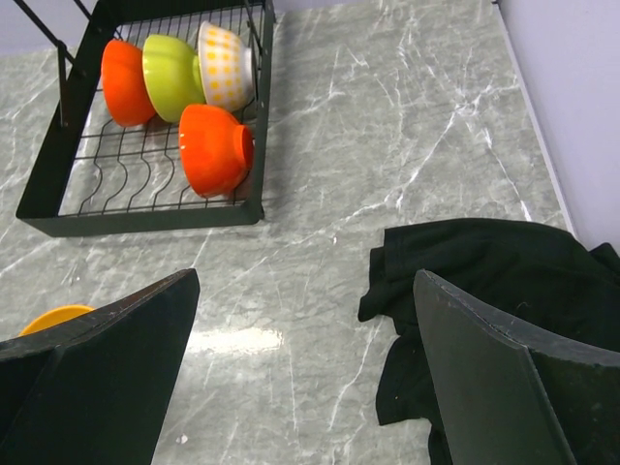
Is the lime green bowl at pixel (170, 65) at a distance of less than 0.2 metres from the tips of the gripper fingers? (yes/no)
no
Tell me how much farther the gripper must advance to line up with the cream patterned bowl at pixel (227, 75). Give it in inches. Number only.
14
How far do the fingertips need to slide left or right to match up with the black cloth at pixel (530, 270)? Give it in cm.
22 to the right
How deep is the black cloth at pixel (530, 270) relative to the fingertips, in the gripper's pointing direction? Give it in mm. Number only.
131
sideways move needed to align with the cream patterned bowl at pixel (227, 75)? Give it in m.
0.11 to the left
